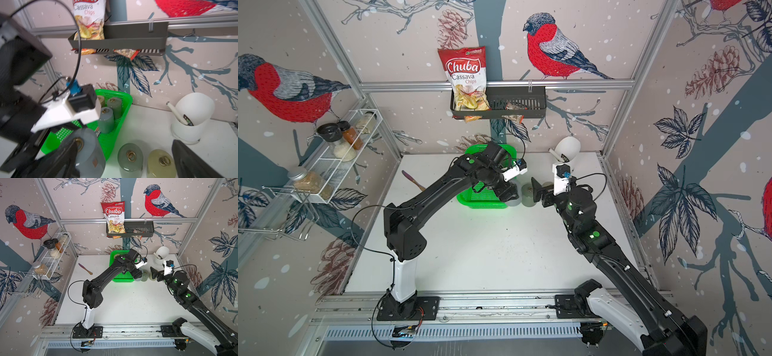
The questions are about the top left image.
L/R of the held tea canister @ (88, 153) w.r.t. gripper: left
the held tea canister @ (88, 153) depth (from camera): 18.0 centimetres
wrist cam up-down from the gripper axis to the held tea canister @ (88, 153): 9.2 centimetres down
